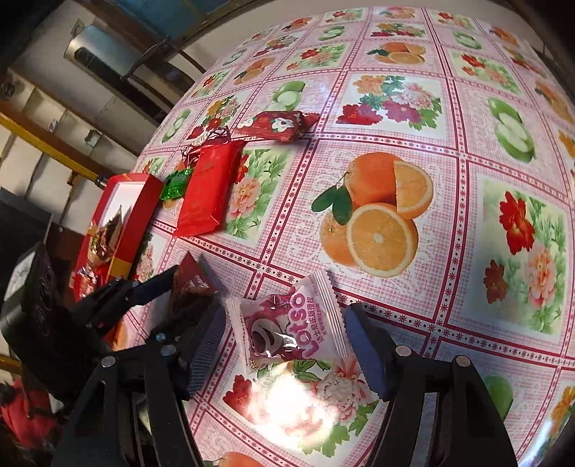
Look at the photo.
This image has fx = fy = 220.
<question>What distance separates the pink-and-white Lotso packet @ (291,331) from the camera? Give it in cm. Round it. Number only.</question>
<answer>12</answer>
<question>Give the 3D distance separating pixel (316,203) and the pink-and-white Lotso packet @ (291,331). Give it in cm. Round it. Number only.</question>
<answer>9</answer>
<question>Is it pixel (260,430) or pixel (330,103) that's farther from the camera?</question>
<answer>pixel (330,103)</answer>
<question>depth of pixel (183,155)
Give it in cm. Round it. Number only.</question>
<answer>25</answer>
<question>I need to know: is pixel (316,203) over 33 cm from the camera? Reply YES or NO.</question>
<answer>NO</answer>
